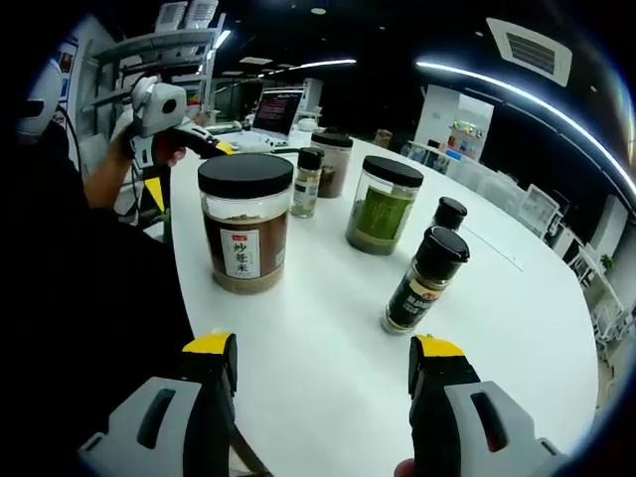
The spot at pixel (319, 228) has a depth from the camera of 0.321 m.
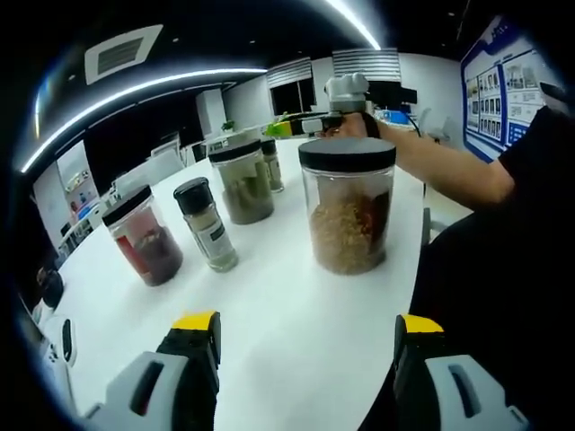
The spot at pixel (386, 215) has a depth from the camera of 0.154 m.
